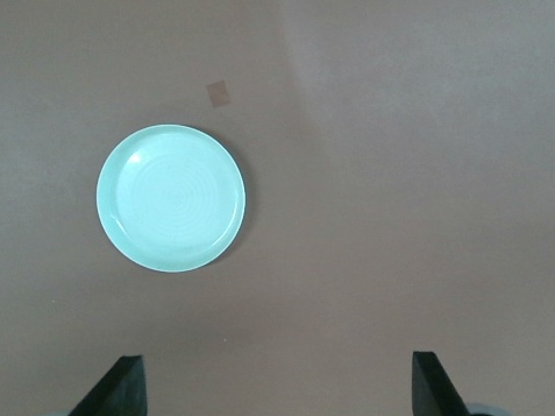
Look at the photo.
Width-wise, the pale green plate comes in at 18.5 centimeters.
